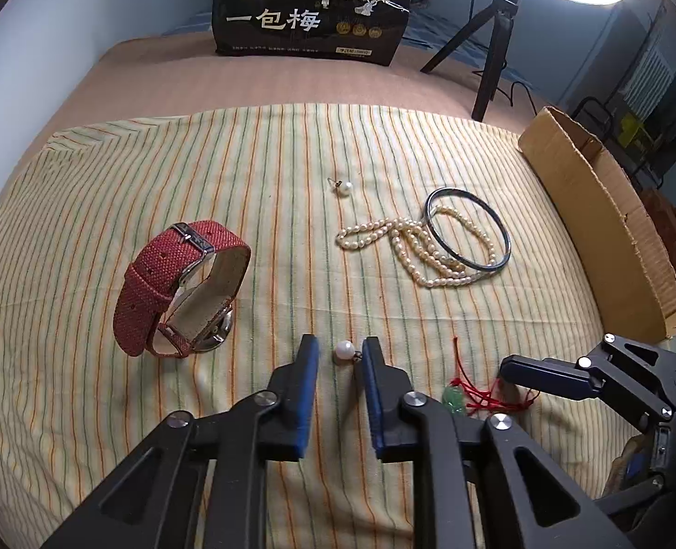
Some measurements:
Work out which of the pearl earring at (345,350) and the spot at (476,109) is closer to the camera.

The pearl earring at (345,350)

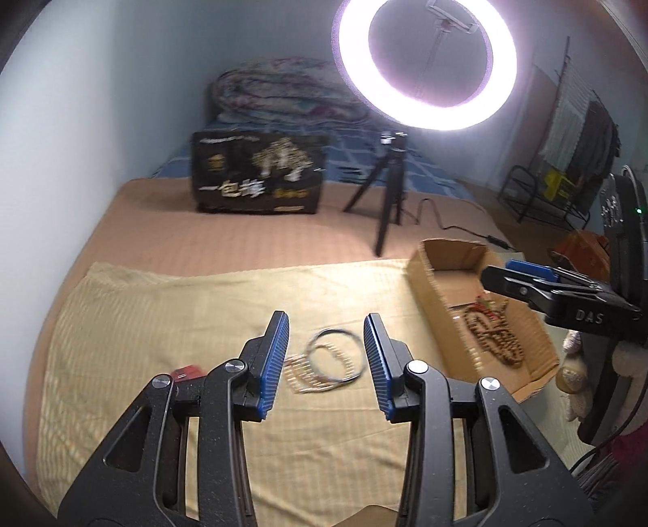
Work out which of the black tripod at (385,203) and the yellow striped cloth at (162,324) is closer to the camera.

The yellow striped cloth

